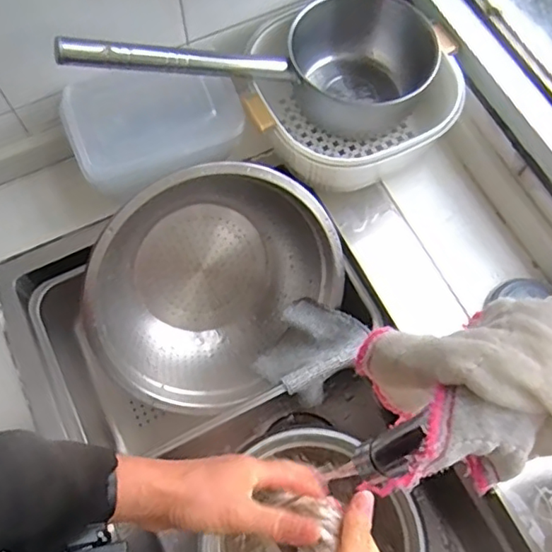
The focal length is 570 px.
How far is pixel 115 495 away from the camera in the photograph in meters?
0.403

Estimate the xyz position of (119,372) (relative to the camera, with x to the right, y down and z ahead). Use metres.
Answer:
(-0.168, 0.103, 0.607)

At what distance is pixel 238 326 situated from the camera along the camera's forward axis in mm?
738

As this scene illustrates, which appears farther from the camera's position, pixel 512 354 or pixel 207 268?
pixel 207 268

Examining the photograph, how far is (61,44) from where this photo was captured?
509mm

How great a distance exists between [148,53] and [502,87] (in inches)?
14.96

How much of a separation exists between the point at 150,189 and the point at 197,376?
0.823 feet

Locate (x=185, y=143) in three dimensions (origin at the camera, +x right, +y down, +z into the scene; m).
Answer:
(-0.096, -0.141, 0.597)

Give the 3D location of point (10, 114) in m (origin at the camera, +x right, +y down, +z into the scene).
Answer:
(-0.288, -0.175, 0.607)

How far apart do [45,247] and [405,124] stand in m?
0.447

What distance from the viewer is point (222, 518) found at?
0.420m

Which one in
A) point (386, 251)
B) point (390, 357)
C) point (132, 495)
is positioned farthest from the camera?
point (386, 251)

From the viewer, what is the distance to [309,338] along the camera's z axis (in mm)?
674

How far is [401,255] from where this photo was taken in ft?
2.187

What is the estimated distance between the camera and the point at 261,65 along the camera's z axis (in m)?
0.603

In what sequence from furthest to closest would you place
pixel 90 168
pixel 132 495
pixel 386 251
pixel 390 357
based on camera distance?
pixel 386 251 > pixel 90 168 > pixel 132 495 > pixel 390 357

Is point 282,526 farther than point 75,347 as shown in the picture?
No

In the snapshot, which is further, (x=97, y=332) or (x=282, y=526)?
(x=97, y=332)

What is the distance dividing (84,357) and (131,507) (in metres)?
0.339

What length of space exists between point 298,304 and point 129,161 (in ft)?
0.853

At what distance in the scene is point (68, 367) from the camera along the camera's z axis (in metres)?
0.731

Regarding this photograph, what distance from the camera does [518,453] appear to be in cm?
26.7

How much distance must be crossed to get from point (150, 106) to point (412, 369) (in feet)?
1.459
